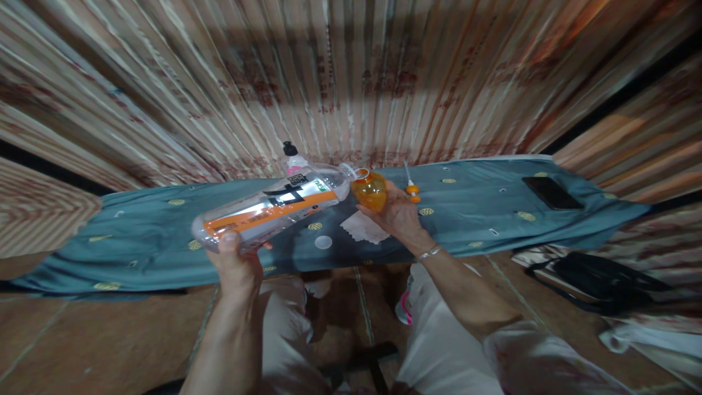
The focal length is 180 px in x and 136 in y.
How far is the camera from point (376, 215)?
323mm

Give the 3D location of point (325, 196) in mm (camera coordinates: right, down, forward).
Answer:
(-26, -10, 228)

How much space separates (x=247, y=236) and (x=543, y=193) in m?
1.282

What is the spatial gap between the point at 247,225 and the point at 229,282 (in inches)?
3.67

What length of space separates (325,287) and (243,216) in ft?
2.278

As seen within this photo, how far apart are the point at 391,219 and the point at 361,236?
154 millimetres

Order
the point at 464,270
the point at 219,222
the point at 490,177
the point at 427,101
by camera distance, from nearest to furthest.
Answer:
1. the point at 219,222
2. the point at 464,270
3. the point at 490,177
4. the point at 427,101

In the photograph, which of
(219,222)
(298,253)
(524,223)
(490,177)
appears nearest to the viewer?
(219,222)

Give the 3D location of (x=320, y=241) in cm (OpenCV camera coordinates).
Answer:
(-5.9, 12.5, 41.5)

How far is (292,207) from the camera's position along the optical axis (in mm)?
223

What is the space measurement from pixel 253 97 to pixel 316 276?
1.040m

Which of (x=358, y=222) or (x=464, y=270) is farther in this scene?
(x=358, y=222)

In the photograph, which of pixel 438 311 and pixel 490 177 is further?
pixel 490 177

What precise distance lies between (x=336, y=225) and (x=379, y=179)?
0.710 feet

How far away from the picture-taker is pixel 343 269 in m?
0.778

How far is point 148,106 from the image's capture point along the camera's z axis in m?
0.731

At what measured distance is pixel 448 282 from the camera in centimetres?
27.1

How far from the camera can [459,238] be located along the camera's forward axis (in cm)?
42.3

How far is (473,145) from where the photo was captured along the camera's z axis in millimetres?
1017

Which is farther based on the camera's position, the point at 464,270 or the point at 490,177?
the point at 490,177

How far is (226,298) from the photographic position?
8.44 inches

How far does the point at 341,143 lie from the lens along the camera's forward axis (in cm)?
101.5

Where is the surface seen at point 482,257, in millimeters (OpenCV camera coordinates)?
(637, 341, 817)
